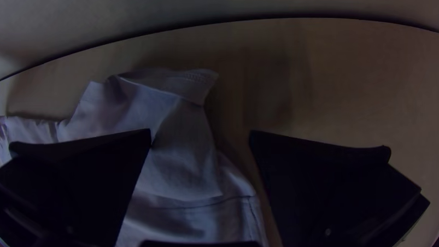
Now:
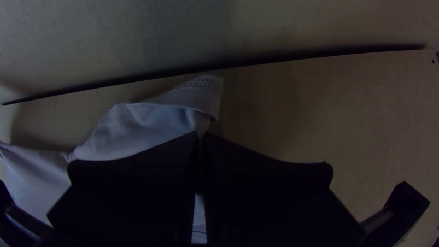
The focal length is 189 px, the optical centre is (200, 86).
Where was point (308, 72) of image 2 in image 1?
[350, 30]
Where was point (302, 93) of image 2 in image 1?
[347, 50]
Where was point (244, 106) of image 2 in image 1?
[290, 58]
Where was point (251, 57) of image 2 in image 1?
[291, 9]
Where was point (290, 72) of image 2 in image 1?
[333, 27]
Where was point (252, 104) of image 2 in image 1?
[299, 56]
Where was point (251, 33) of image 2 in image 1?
out of view
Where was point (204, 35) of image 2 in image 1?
out of view
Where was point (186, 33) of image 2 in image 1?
out of view
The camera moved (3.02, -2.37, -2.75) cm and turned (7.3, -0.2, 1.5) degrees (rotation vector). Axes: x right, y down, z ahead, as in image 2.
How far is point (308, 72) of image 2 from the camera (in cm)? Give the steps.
Match in image 1: (350, 30)
Lens distortion: too large to triangulate
Estimated depth ≈ 14.9 cm
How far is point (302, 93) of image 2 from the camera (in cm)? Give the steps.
Match in image 1: (347, 50)
Lens distortion: too large to triangulate
Estimated depth ≈ 14.5 cm
